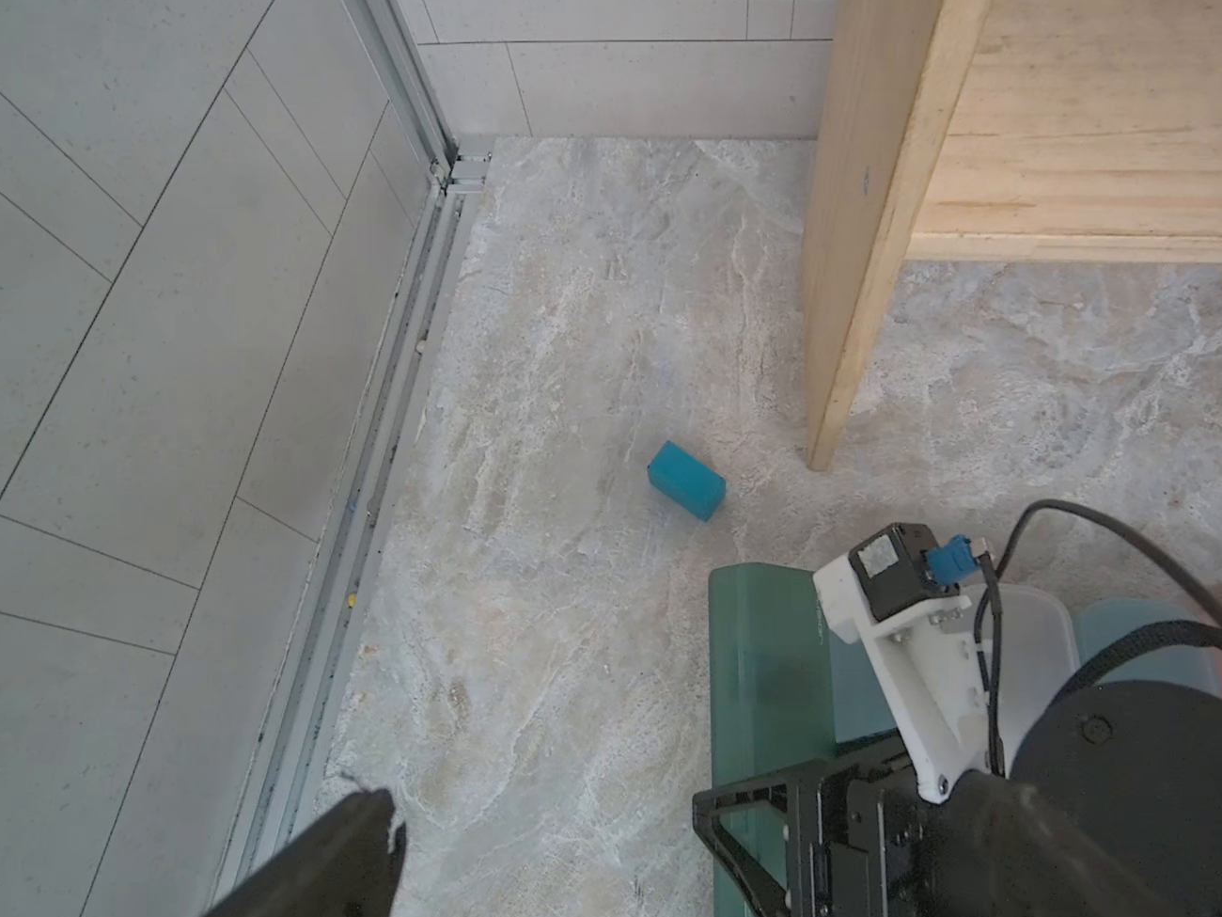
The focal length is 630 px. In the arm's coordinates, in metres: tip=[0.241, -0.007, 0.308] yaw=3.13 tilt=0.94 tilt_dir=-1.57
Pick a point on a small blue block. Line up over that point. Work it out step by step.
Small blue block: pixel (683, 476)
Going straight down, the gripper lands at: (705, 804)
Error right in the picture ≈ -0.013 m
Error up in the picture ≈ 0.183 m
Picture right, in the arm's axes = (cos(yaw), sin(yaw)) = (cos(3.13), sin(3.13)) = (-1.000, 0.012)
Picture up, in the arm's axes = (-sin(yaw), cos(yaw)) = (-0.012, -1.000)
Move = error right · picture right + error up · picture up = -0.013 · (-1.000, 0.012) + 0.183 · (-0.012, -1.000) = (0.011, -0.183) m
Goal = tip + move = (0.241, -0.007) + (0.011, -0.183) = (0.252, -0.190) m
Distance to move = √(0.011² + (-0.183)²) = 0.183 m
Lined up before moving (within 0.02 m)? 0.183 ≥ 0.02, so no
